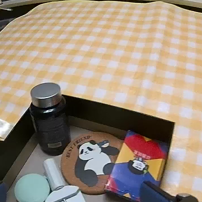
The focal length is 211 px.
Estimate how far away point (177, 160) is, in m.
0.278
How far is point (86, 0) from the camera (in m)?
0.610
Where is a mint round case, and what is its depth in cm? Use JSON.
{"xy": [31, 190], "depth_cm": 27.7}
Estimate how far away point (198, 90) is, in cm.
33.2
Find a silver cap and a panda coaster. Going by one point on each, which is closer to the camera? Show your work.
Silver cap: at (46, 95), depth ≈ 26.3 cm
Panda coaster: at (93, 161), depth ≈ 29.7 cm
Compare the depths: 26.3 < 29.7
Closer to the camera: silver cap
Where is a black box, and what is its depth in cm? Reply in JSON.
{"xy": [126, 111], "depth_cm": 26.8}
